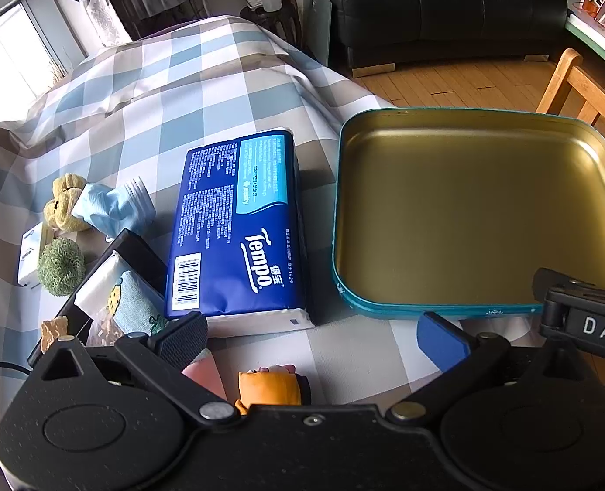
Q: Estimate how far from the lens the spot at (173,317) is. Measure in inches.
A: Around 8 in
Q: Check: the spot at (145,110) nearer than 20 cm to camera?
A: No
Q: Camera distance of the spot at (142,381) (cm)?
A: Around 7 cm
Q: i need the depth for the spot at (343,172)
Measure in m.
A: Around 0.29 m
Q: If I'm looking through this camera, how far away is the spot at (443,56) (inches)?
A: Around 36 in
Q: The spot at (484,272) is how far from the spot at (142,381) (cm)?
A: Around 25 cm
